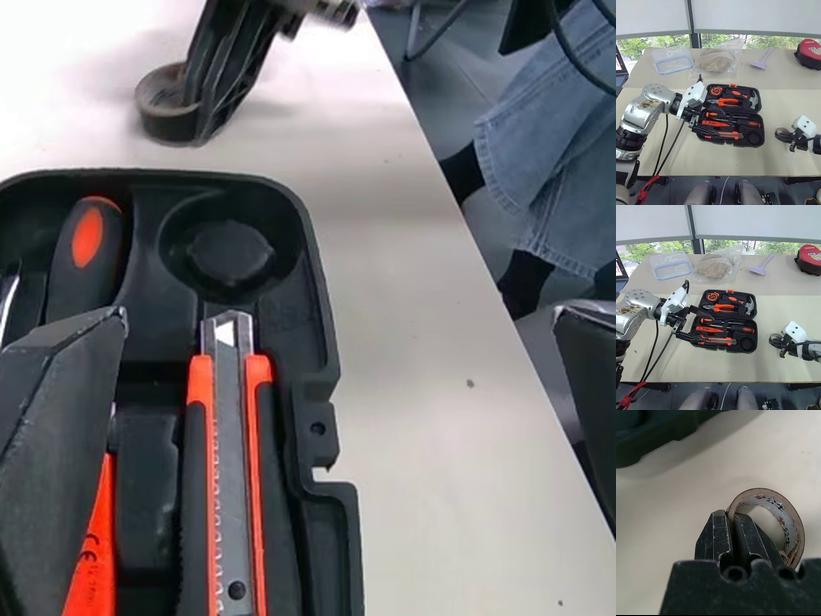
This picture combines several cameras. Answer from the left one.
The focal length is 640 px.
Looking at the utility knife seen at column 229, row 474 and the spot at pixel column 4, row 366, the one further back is the utility knife seen at column 229, row 474.
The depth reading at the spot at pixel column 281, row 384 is 21.7cm.
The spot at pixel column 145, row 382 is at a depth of 21.9cm.
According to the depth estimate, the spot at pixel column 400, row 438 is 22.9cm from the camera.
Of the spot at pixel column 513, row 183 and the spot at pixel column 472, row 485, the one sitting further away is the spot at pixel column 513, row 183.
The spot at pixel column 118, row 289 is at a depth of 23.6cm.
